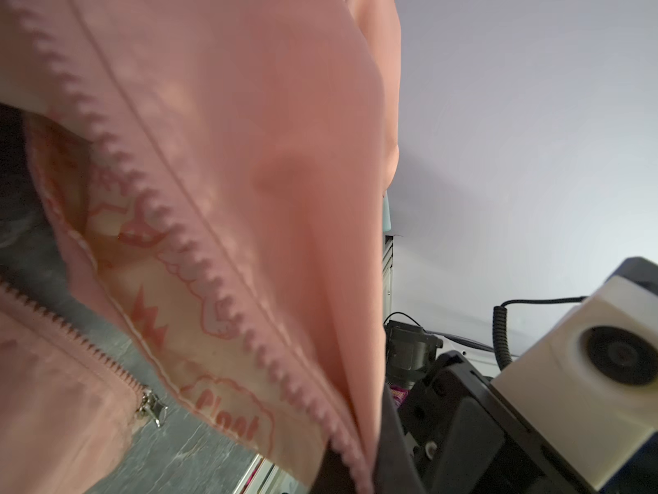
Can you measure the surface at (557,233) to the slider near (152,408)? Use inches.
roughly 28.5 in
What's the distance to the slider near (152,408) from the camera position? Use inches.
roughly 6.7 in
Tell me the distance from the camera to the surface at (448,213). Use inches.
roughly 24.9 in
Say the depth of the surface at (480,324). Use inches.
roughly 28.5 in
Which object lies further away from the lens, the surface at (629,47) or the surface at (63,472)?
the surface at (629,47)
Estimate depth: the surface at (557,233). Use inches.
roughly 21.9 in
Range to the surface at (469,206)? Use inches.
roughly 23.9 in
What distance separates the surface at (410,160) from the camera? Use inches.
roughly 24.3 in
